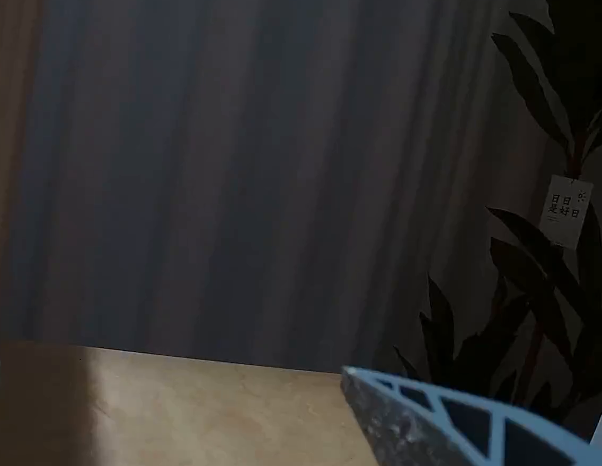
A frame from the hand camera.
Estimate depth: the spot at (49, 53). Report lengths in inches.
34.8 in.

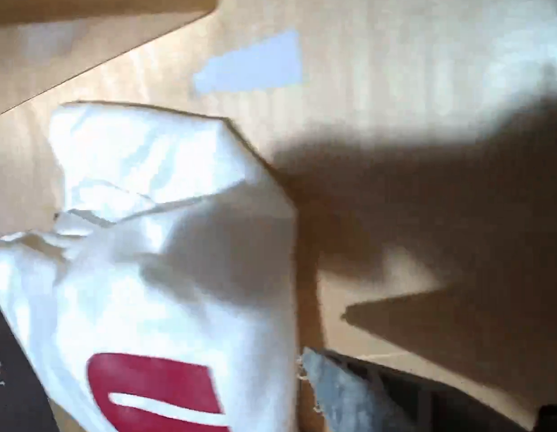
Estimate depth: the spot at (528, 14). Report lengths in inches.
3.6 in.

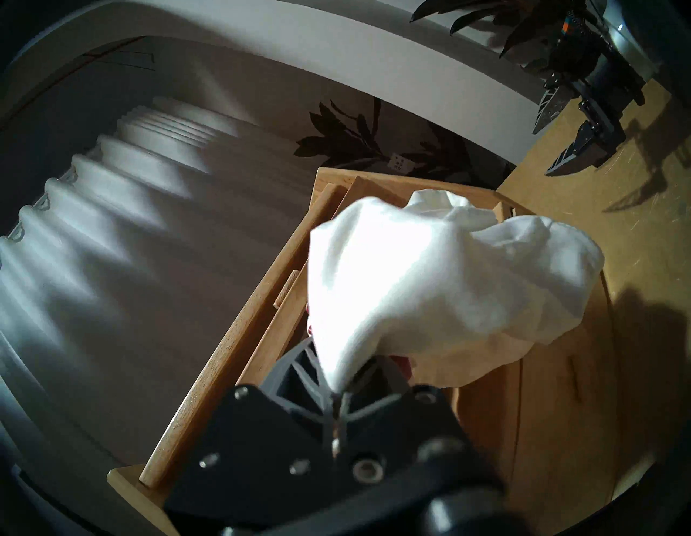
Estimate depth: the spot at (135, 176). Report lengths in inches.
52.9 in.

